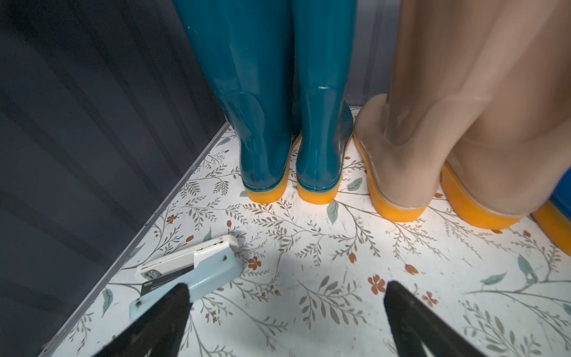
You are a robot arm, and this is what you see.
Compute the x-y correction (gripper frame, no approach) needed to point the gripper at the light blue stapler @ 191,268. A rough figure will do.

left 9 cm and down 8 cm

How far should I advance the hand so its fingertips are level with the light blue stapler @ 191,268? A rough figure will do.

8 cm

